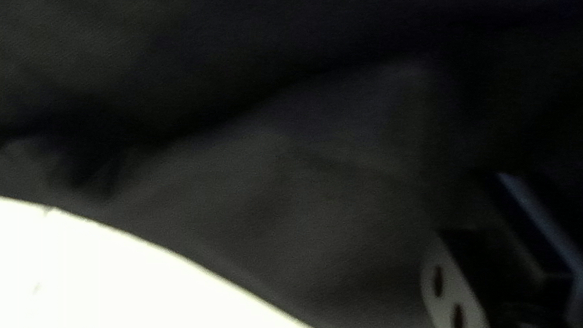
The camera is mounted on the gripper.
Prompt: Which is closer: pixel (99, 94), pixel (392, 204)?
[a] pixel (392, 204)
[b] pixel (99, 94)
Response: [a] pixel (392, 204)

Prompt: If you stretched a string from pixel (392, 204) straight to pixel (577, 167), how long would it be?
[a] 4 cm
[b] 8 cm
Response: [a] 4 cm

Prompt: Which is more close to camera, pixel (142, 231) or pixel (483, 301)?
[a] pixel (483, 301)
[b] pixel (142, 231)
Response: [a] pixel (483, 301)

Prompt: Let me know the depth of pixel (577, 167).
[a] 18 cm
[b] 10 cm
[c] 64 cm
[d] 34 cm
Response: [a] 18 cm

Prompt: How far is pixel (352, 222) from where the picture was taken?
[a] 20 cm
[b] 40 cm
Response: [a] 20 cm

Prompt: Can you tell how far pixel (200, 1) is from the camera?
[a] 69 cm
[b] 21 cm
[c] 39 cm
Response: [b] 21 cm

